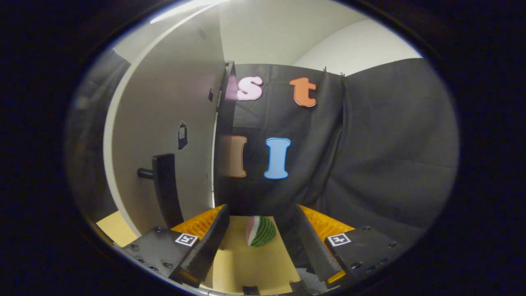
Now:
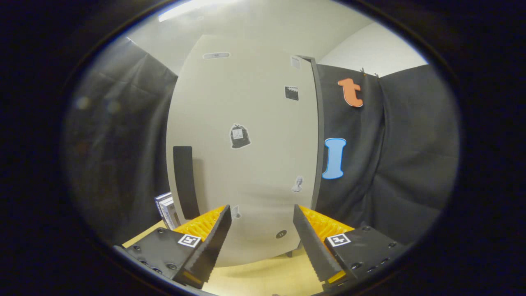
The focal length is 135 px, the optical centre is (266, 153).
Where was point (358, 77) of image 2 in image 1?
[318, 77]
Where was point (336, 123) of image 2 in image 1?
[281, 122]
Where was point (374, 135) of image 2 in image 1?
[326, 136]
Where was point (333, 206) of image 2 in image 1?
[279, 208]
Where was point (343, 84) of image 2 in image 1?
[296, 83]
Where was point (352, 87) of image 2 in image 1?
[306, 87]
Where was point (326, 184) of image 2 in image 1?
[267, 184]
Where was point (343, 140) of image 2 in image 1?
[287, 141]
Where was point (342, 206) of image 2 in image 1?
[291, 208]
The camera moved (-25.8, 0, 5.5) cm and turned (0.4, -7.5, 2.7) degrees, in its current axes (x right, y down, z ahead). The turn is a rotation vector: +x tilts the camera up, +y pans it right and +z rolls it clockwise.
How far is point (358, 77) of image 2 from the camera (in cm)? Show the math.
Same point in image 1: (318, 77)
Lens distortion: too large to triangulate
Depth ≈ 68.1 cm
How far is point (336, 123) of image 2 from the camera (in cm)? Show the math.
Same point in image 1: (281, 122)
Lens distortion: too large to triangulate
Depth ≈ 77.1 cm
